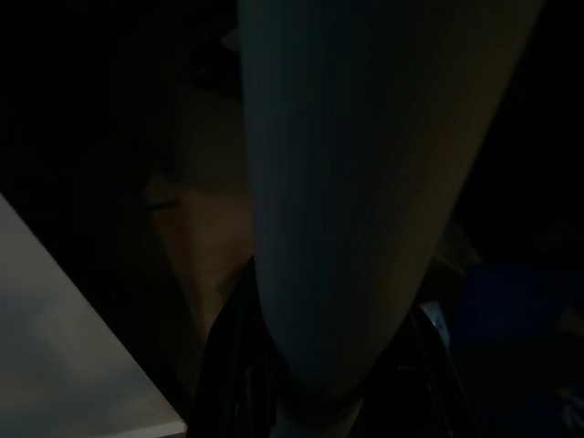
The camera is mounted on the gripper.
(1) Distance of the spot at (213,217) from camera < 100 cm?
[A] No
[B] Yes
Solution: B
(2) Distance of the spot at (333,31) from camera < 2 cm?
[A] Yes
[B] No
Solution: B
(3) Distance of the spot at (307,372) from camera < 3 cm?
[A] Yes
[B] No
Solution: B
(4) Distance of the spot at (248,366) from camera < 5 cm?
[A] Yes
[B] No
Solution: B
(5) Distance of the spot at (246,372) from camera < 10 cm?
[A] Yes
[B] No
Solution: A
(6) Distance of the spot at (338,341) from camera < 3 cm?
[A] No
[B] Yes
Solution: A
